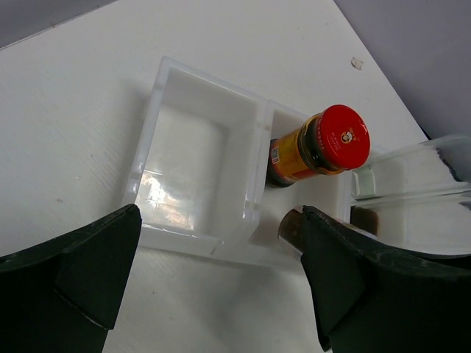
**Question:** How far ahead, along the approach direction, is the small jar located at [331, 143] from the gripper fingers? Round it.
**Answer:** 11 cm

**Question:** Would a move to the left bring the gripper in line with the small jar located at [331, 143]? Write 1 for yes and 0 for no.
**Answer:** 0

